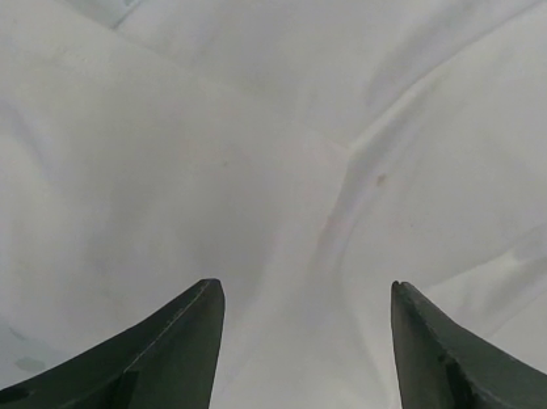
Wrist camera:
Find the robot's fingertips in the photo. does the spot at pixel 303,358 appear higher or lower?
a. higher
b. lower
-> b.
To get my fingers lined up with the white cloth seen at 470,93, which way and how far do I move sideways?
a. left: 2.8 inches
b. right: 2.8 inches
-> b.
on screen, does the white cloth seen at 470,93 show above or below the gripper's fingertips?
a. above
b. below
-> a.
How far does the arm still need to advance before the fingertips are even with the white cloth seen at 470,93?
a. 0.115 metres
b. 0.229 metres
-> a.
